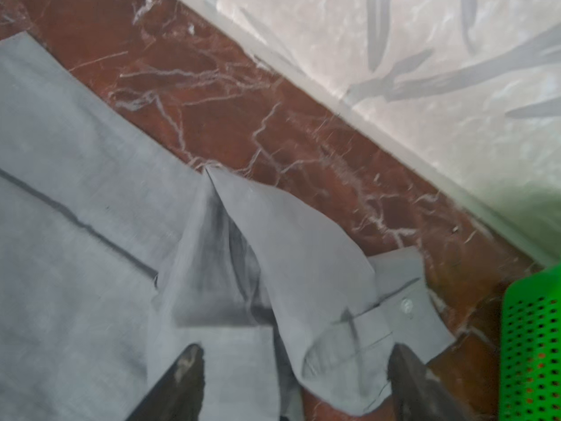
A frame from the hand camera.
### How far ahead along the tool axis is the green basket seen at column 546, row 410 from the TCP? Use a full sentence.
Along the gripper's pointing direction, the green basket seen at column 546, row 410 lies ahead of the fingertips by 0.066 metres.

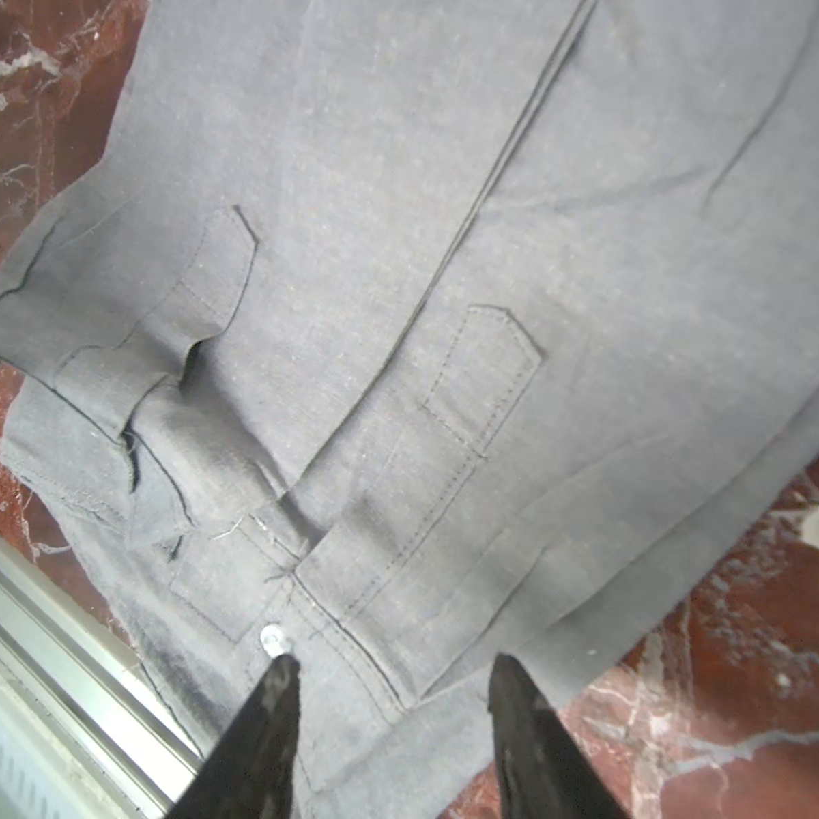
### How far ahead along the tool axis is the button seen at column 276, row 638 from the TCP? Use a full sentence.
Along the gripper's pointing direction, the button seen at column 276, row 638 lies ahead of the fingertips by 0.044 metres.

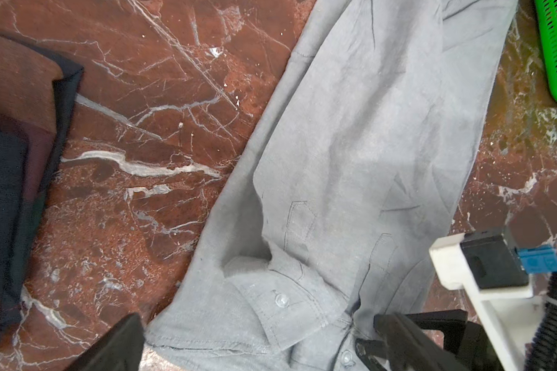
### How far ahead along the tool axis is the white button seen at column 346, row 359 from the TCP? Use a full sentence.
Along the gripper's pointing direction, the white button seen at column 346, row 359 lies ahead of the fingertips by 0.086 metres.

